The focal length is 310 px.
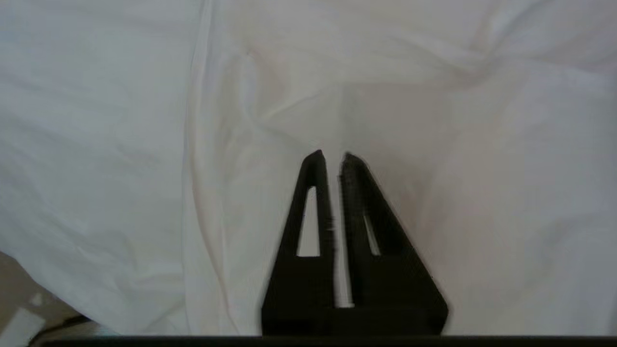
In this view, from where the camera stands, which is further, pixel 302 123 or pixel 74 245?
pixel 74 245

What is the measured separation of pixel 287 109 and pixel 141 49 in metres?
0.11

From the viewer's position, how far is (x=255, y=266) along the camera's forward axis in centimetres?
20.2

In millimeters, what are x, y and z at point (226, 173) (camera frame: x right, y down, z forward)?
(-54, 0, 203)

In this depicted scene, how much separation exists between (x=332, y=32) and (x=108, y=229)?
0.22 m

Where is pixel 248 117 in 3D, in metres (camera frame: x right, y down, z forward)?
(-0.039, -0.036, 0.201)

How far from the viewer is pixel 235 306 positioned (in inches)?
7.94

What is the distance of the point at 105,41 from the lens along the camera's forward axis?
20.9 centimetres

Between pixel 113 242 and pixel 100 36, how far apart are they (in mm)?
147

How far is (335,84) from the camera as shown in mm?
201

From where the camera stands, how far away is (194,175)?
200mm

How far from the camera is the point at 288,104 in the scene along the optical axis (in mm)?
200

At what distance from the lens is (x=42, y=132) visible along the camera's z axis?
217mm

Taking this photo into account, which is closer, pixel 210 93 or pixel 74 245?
pixel 210 93

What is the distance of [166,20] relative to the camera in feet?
0.70

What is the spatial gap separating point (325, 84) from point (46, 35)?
0.19m

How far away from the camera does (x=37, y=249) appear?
254mm

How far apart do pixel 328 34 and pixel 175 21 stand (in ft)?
0.35

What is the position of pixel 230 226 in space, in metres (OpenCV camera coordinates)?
(-0.051, 0.034, 0.204)

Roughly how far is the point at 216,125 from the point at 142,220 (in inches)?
3.84
